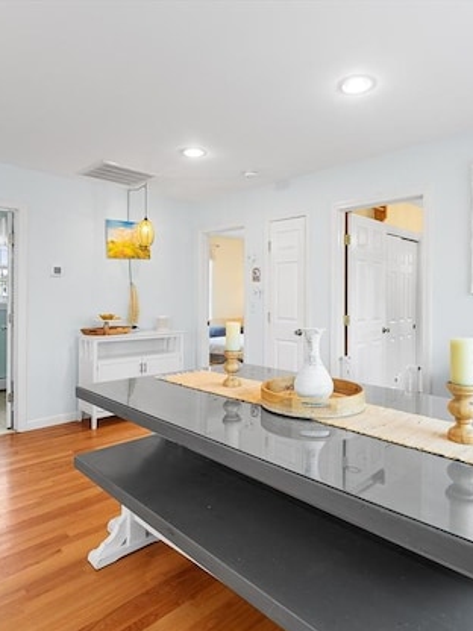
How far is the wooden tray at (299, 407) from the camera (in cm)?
156.7
